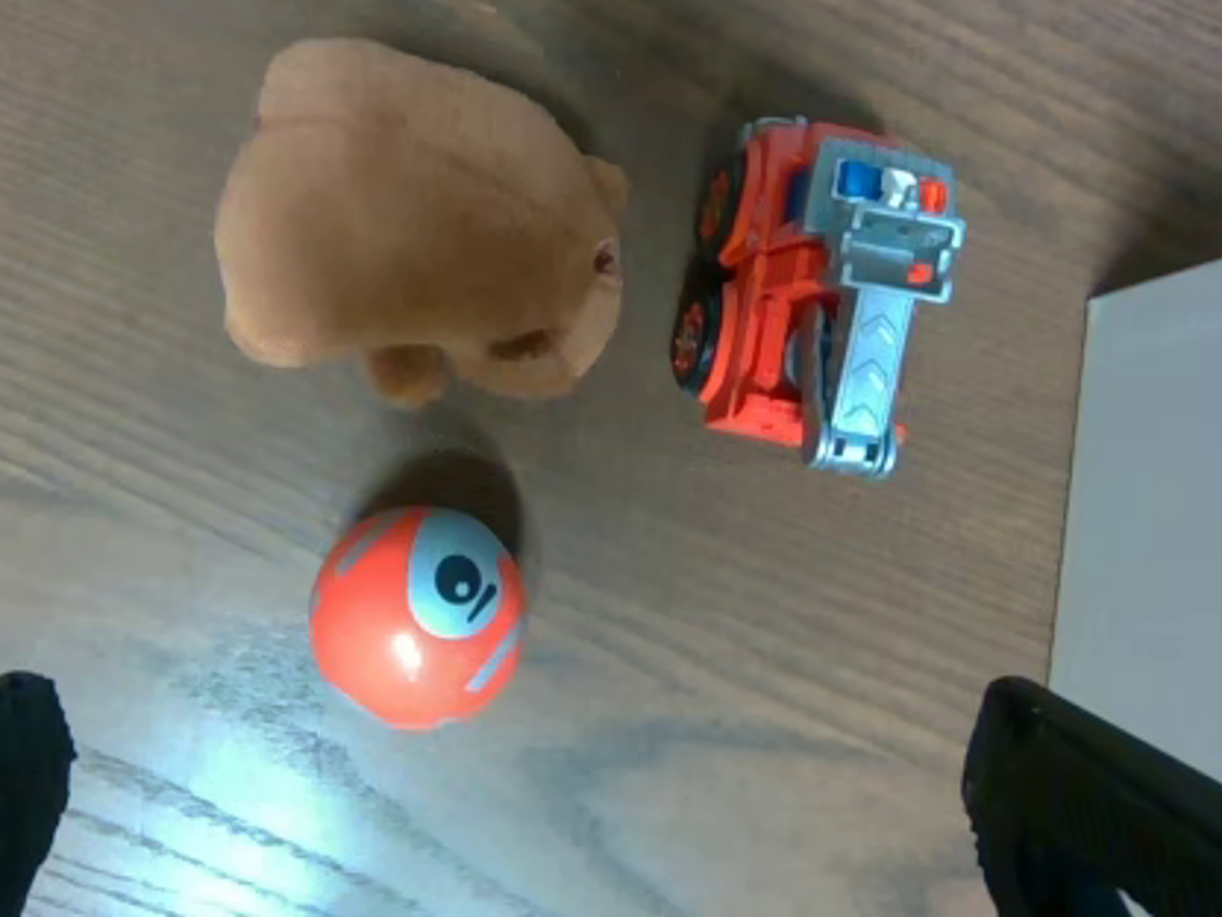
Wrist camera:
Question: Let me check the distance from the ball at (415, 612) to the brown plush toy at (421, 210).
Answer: About 3.8 in, straight-line.

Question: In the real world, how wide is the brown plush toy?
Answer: I'd put it at 4.0 in.

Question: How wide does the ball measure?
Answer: Approximately 2.2 in.

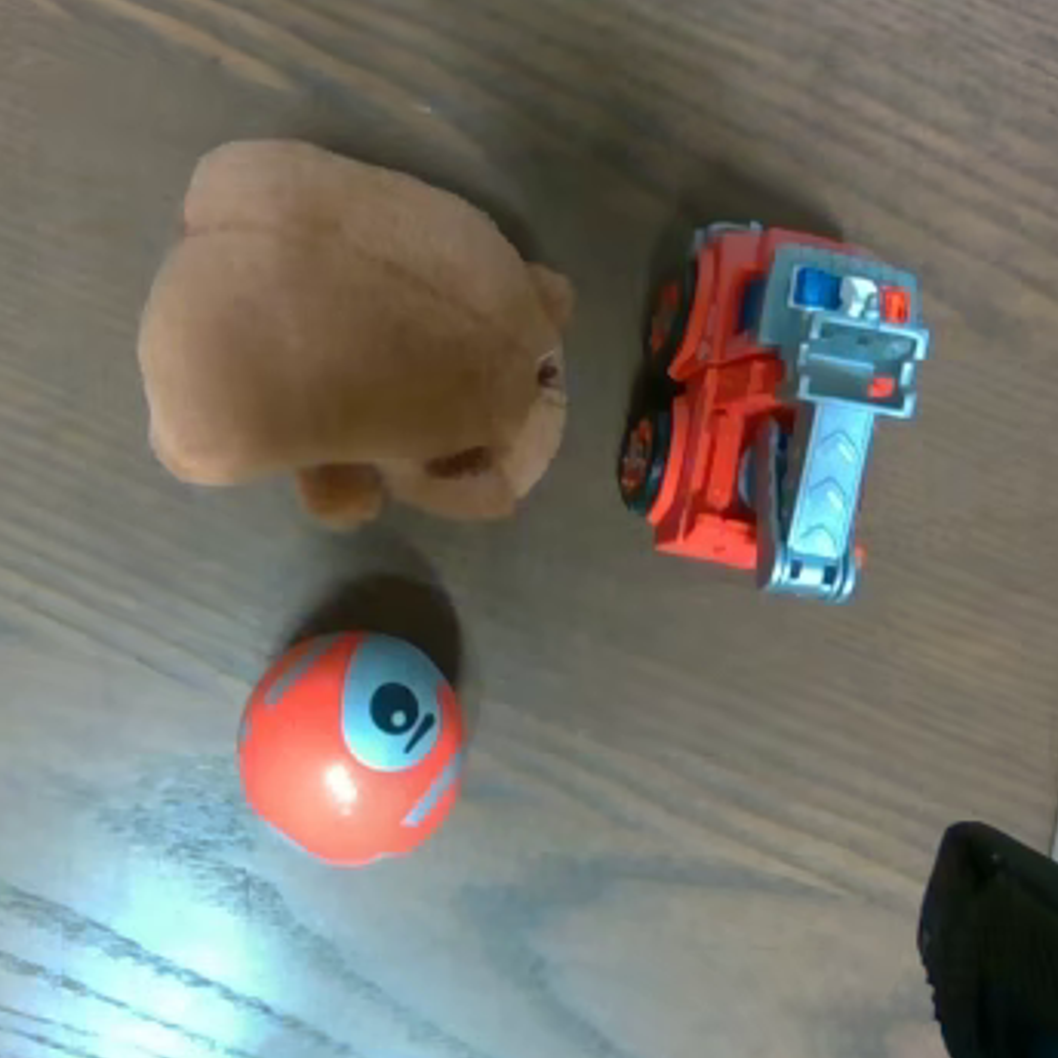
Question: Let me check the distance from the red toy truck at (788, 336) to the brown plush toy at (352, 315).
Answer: About 4.1 in, straight-line.

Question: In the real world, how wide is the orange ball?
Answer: I'd put it at 2.2 in.

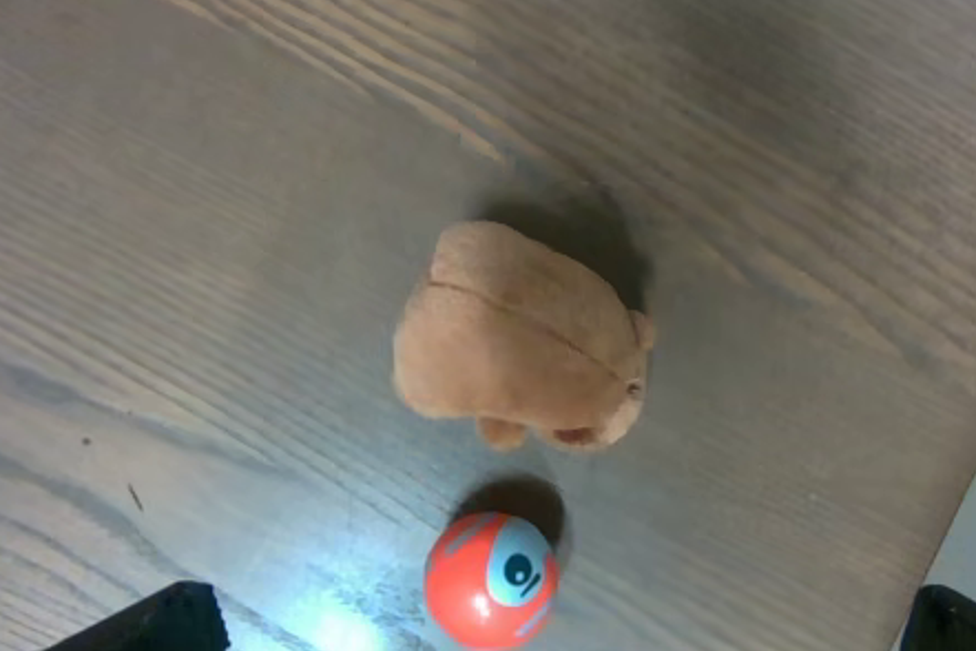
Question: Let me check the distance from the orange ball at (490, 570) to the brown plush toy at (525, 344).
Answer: About 3.8 in, straight-line.

